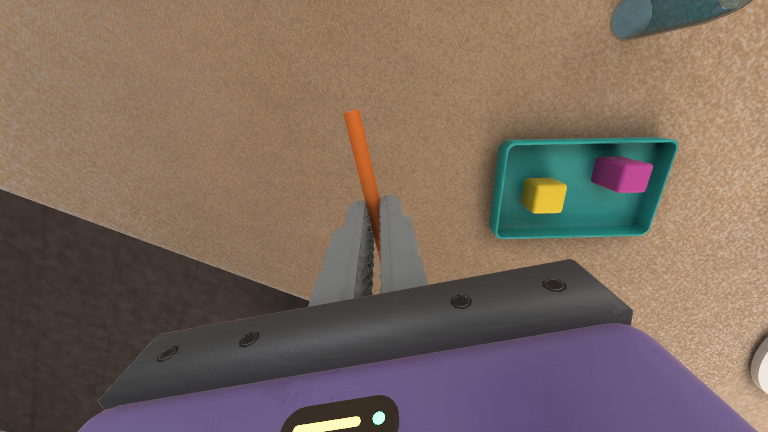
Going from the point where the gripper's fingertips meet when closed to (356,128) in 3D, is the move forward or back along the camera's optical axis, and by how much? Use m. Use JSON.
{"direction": "back", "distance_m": 0.029}

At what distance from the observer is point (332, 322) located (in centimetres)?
6.9

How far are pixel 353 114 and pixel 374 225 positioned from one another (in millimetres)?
65

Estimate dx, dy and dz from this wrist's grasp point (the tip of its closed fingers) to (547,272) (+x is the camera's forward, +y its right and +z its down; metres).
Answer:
(-0.116, 0.043, 0.013)

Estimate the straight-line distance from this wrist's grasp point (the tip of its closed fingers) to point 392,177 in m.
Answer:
0.16

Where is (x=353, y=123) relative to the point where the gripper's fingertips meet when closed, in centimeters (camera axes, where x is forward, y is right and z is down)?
(-3.0, -1.2, -4.9)

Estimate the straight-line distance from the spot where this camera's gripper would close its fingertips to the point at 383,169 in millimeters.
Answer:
159

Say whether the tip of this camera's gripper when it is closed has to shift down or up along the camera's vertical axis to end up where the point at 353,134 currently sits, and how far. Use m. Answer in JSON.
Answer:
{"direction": "up", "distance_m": 0.043}

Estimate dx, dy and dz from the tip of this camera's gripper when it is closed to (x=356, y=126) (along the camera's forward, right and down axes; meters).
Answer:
(-0.029, -0.010, -0.047)

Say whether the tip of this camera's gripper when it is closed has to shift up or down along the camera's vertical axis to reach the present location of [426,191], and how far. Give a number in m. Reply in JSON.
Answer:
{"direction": "up", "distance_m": 0.029}

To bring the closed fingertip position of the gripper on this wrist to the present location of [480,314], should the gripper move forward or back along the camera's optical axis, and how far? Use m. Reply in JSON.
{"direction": "back", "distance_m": 0.124}

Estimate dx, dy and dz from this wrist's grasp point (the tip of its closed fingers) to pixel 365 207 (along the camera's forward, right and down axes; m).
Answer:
(-0.013, -0.006, -0.005)

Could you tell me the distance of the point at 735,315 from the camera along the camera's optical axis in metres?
0.42

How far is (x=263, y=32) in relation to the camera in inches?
11.19

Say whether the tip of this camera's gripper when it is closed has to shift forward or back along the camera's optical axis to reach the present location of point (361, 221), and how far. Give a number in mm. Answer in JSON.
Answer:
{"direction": "back", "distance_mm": 35}

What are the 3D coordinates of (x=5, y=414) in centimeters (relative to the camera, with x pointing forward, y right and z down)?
(161.3, -206.5, 108.3)

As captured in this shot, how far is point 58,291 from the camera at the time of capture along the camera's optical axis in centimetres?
132.7

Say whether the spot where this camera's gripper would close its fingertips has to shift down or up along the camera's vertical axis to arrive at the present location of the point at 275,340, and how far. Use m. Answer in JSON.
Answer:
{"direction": "down", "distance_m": 0.029}
